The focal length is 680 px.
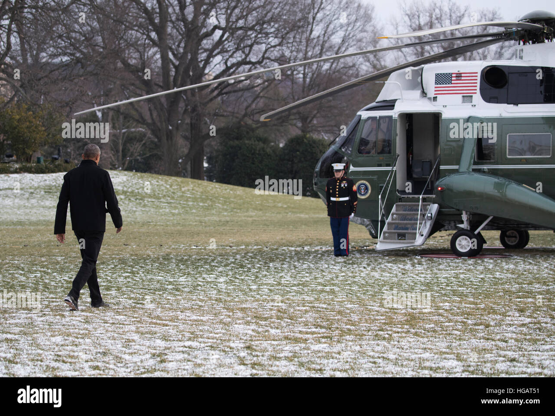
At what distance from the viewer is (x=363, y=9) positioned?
48.5 metres

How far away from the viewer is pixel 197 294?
832 cm

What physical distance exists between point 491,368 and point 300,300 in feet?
11.0

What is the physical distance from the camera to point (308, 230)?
22.0 m

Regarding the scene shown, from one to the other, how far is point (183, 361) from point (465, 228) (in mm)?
9004

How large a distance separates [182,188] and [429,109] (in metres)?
24.0

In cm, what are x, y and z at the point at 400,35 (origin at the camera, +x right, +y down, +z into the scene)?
(170, -238, 938)

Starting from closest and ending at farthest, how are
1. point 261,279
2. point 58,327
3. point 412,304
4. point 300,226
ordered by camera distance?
point 58,327, point 412,304, point 261,279, point 300,226

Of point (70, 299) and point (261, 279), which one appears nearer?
point (70, 299)

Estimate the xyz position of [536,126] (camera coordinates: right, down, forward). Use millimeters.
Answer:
(4870, -1529, 12781)

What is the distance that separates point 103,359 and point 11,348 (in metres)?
0.89

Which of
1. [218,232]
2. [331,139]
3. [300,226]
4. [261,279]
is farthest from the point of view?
[331,139]

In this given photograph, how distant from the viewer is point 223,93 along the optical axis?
1703 inches

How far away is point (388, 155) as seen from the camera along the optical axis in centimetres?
1357

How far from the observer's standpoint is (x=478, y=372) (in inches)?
177

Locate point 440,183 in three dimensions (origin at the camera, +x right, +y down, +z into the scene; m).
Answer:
(3.08, -0.46, 12.79)

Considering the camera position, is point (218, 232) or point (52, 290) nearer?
point (52, 290)

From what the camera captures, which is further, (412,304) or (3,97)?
(3,97)

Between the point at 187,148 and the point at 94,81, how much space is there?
66.4 ft

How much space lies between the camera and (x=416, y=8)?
152 ft

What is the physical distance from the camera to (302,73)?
46372 millimetres

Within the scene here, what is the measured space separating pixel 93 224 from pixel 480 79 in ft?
28.4

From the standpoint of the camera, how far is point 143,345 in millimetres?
5385
